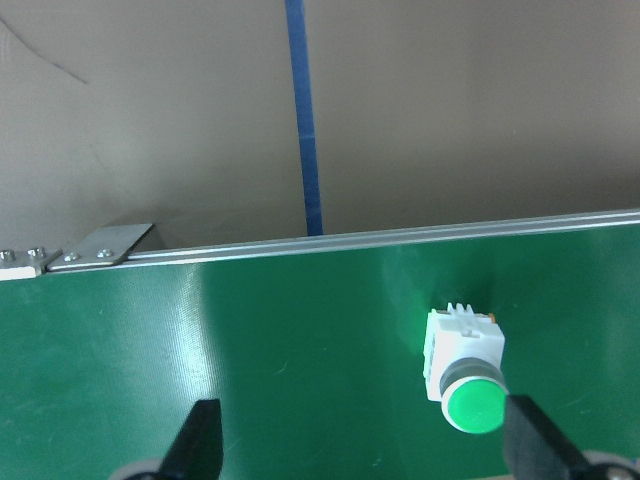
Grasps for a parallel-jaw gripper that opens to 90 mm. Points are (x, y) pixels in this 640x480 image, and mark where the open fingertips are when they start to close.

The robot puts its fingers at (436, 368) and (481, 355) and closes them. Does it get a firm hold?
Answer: No

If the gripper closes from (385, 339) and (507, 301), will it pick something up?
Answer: No

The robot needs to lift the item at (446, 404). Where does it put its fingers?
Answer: [[387, 366], [526, 350]]

